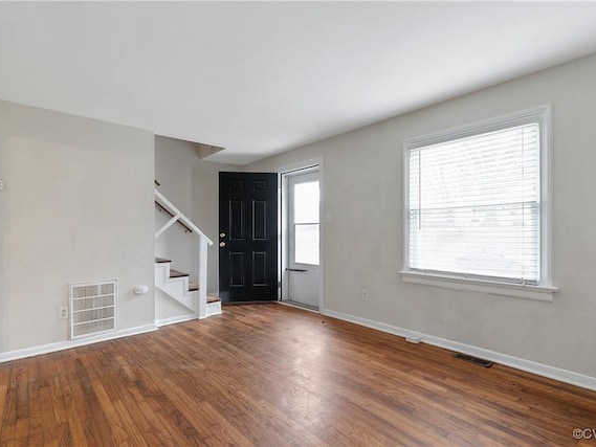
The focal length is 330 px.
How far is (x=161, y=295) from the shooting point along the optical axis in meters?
4.12

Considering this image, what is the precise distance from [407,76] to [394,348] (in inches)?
97.6

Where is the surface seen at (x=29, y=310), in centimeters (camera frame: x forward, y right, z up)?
(316, -255, -83)

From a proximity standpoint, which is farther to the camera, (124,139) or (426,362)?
(124,139)

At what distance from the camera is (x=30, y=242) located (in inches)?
125

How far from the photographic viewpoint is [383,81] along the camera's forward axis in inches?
106

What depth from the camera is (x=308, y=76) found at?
262cm

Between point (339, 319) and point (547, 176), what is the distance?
274 centimetres

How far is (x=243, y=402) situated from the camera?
2.22 meters

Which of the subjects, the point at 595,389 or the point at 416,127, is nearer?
the point at 595,389

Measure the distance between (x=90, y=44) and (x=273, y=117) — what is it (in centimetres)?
178

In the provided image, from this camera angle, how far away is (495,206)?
2.82m

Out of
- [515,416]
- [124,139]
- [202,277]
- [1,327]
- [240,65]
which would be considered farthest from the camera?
[202,277]

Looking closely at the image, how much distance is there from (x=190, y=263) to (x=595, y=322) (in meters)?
4.99

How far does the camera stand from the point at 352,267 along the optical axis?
4.10 m

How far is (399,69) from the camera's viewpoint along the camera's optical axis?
2502mm

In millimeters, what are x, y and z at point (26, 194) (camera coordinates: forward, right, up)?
(3150, -2576, 279)

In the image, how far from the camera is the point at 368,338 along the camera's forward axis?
3.47 m

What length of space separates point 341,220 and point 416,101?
5.53ft

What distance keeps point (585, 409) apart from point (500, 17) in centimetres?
250

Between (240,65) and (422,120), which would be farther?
(422,120)

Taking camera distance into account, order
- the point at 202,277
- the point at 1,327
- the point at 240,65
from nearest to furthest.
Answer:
the point at 240,65, the point at 1,327, the point at 202,277

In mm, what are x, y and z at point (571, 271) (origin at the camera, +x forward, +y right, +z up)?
(2417, 2059, -363)
